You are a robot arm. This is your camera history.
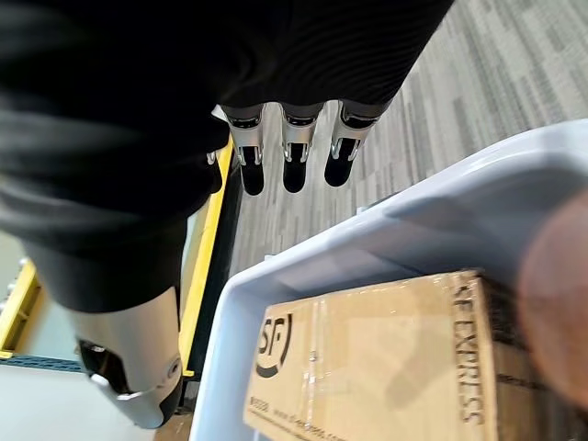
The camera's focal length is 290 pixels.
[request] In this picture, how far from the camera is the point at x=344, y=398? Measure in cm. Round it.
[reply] roughly 16 cm
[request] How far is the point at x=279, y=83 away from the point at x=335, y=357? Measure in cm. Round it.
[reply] roughly 16 cm
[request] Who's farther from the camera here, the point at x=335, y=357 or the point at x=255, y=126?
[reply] the point at x=335, y=357
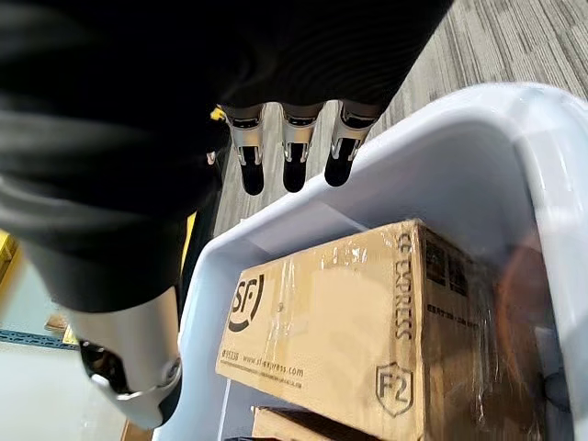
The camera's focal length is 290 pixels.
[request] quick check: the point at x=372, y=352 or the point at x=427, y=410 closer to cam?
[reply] the point at x=427, y=410
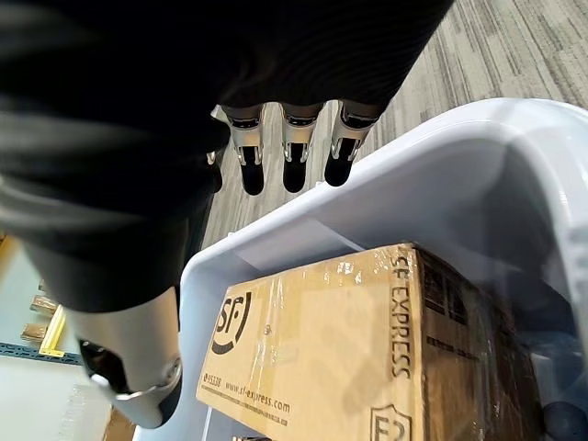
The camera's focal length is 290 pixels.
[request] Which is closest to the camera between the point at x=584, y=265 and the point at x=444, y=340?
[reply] the point at x=584, y=265
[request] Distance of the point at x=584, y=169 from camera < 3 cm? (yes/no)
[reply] no
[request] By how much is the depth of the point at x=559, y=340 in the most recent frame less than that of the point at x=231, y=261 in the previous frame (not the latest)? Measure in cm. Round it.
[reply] 10 cm
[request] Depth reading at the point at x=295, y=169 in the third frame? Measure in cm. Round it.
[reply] roughly 16 cm
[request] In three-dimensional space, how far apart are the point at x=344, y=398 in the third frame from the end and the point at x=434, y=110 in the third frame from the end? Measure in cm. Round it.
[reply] roughly 72 cm
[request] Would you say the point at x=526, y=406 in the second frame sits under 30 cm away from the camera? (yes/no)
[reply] yes
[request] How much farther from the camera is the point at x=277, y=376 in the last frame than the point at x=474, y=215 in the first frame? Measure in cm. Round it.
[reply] 7 cm
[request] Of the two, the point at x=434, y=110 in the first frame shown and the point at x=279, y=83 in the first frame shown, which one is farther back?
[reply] the point at x=434, y=110 in the first frame shown
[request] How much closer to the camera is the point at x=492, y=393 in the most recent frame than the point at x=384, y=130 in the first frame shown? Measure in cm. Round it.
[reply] 65 cm
